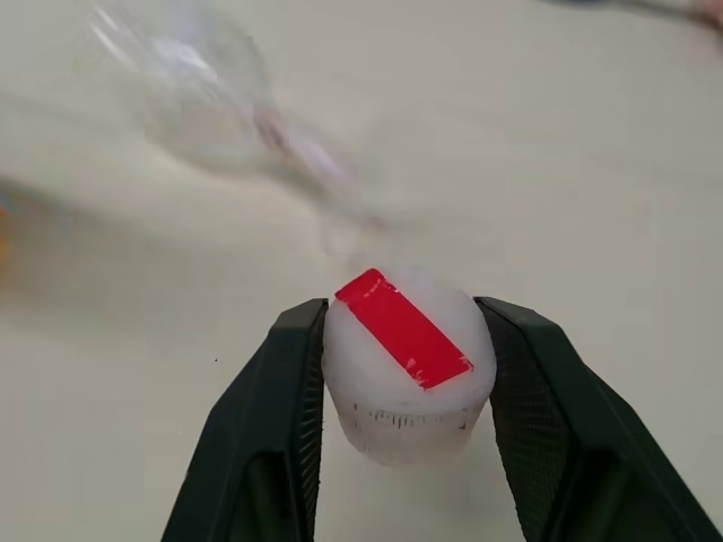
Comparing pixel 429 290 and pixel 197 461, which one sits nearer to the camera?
pixel 197 461

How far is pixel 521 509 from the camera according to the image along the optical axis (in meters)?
0.074

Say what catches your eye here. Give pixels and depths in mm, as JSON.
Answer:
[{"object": "white cap", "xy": [407, 359], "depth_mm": 76}]

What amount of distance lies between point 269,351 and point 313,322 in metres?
0.012

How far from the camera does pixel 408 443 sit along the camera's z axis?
0.260ft

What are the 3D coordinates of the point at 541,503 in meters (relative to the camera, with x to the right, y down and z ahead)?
(0.027, 0.035, 0.066)

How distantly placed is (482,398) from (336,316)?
30 mm

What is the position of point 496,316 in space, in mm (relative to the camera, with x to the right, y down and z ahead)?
(27, 9, 86)

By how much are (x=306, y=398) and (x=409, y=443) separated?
0.083ft

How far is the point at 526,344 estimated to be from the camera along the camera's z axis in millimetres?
73

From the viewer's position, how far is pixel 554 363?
0.224 ft

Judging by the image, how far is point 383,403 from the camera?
0.244 ft

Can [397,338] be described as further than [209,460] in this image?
Yes

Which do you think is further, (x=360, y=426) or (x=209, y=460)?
(x=360, y=426)

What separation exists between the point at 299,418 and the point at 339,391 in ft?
0.066

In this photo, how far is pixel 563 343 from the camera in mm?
73

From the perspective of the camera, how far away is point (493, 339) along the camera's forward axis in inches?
3.45

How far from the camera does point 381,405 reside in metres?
0.074
